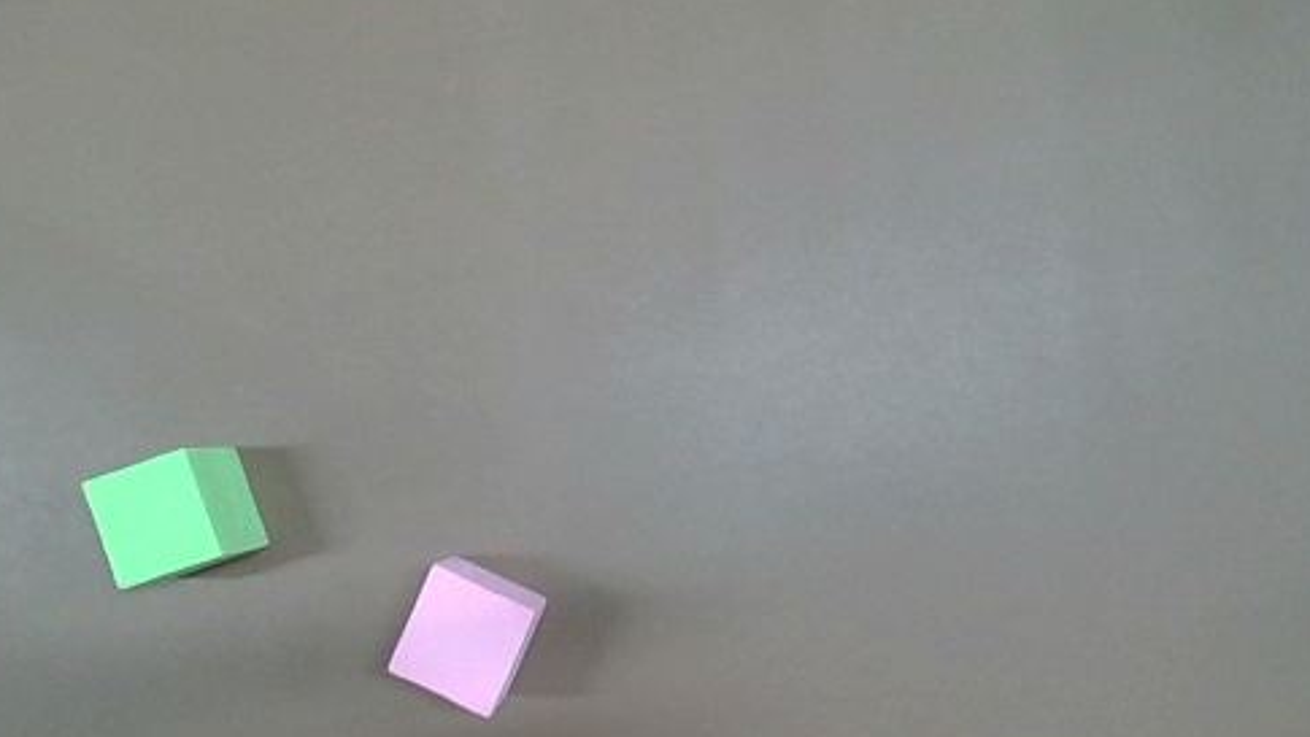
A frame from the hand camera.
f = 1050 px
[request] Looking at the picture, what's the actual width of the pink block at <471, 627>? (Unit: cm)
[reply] I'd estimate 6.0 cm.
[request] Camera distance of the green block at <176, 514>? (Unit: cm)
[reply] Its depth is about 54.3 cm.
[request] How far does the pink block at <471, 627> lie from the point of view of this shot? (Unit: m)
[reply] That's 0.536 m.
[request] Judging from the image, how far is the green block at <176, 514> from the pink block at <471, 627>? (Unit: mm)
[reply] Somewhere around 166 mm.
